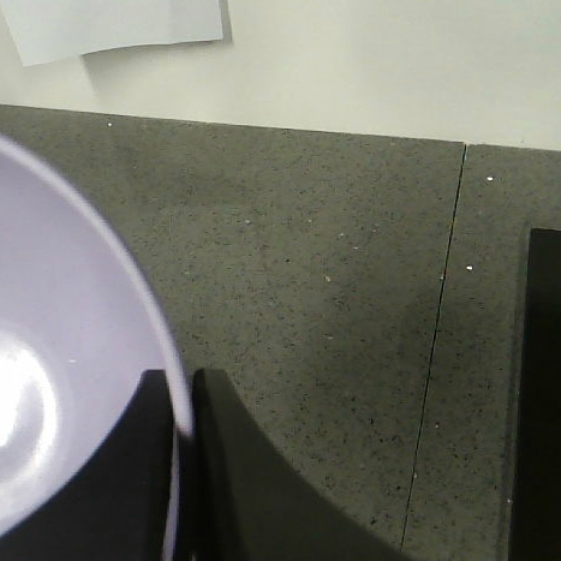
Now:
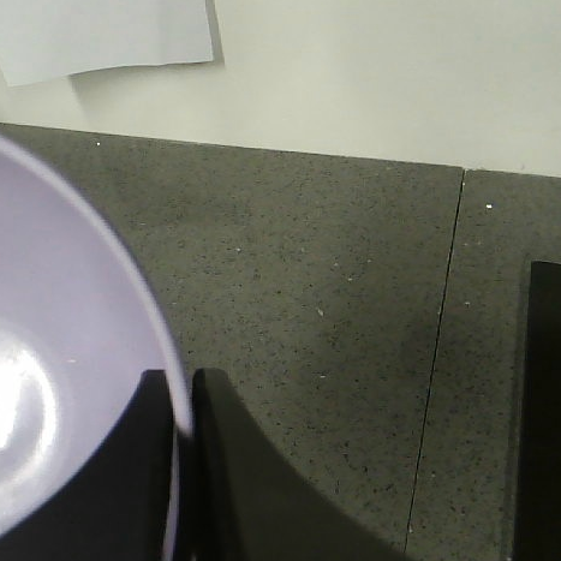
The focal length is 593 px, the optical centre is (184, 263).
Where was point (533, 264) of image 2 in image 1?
[533, 231]
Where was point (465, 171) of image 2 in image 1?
[467, 145]
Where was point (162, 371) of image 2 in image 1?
on the gripper
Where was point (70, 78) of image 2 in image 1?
[83, 58]
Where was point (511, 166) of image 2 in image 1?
[511, 140]
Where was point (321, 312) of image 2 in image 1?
[328, 279]
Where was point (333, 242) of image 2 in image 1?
[339, 213]
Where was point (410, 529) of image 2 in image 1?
[414, 475]
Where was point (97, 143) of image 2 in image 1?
[109, 124]
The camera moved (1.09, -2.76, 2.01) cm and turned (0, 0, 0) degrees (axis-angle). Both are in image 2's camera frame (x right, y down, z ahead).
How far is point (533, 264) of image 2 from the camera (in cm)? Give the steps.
Match in image 1: (533, 231)
Lens distortion: small
Without the rotation = (533, 231) rotated by (0, 0, 0) degrees = (533, 231)
Shift in y = 231 - 264 = -33 px
Pixels from centre = 231 - 263 = -32 px
Depth = (focal length × move down - pixels from centre × move ahead) / shift = (593 × (-2.76) - (-32) × 2.01) / (-33) = (-1636.68 - (-64.32)) / (-33) = -1572.36 / (-33) = 47.6 cm
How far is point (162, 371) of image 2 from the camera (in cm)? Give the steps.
Match in image 1: it moves with the camera, so can't triangulate
Depth ≈ 11.5 cm
